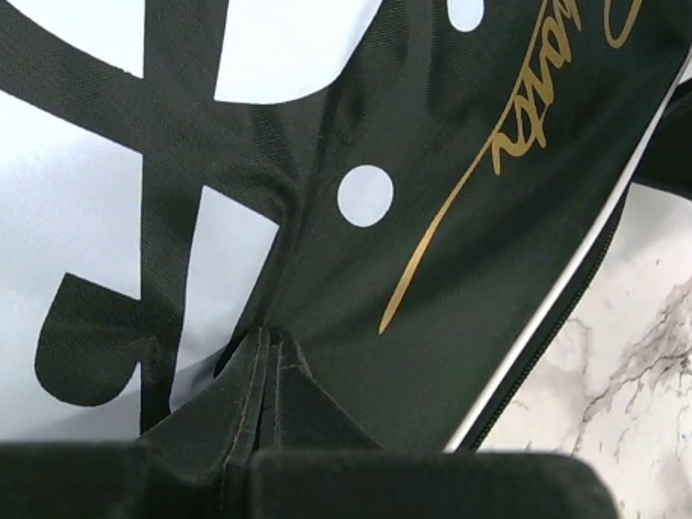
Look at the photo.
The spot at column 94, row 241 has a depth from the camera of 13 centimetres.
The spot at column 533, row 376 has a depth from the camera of 22 centimetres.
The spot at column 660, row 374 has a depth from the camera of 26 centimetres.
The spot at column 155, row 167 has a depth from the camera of 13 centimetres.
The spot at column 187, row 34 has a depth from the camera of 14 centimetres.
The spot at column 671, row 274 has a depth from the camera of 27 centimetres.
